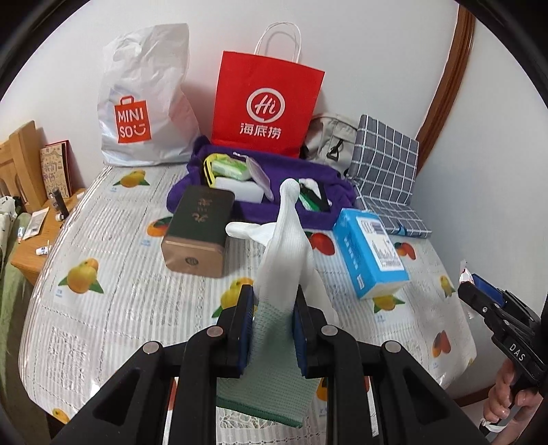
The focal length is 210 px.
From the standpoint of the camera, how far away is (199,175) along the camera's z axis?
0.37m

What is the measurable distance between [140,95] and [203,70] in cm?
23.0

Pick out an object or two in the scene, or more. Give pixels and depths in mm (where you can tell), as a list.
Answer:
- fruit-print tablecloth (113, 301): 212 mm
- white knit glove (288, 253): 122 mm
- purple cloth tray (274, 209)

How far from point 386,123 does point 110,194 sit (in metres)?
0.82

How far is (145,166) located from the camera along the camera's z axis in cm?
40.8

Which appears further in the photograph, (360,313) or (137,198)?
(137,198)

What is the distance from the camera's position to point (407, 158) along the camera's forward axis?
0.50 metres

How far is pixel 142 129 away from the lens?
322 millimetres

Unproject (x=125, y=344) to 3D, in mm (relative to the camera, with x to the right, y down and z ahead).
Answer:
(-174, 128, 184)

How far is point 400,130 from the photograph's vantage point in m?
0.59

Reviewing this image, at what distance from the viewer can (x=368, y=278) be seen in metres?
0.29

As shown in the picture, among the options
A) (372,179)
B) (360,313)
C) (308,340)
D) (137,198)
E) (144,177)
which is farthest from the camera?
(372,179)

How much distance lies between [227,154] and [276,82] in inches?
8.04

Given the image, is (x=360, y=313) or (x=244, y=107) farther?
(x=244, y=107)

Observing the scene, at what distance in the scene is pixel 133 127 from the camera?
31.1 centimetres

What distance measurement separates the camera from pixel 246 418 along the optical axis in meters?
0.17

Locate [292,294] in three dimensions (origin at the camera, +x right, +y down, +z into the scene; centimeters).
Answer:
(1.1, 3.0, 10.8)

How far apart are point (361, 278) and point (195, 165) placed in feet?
1.19
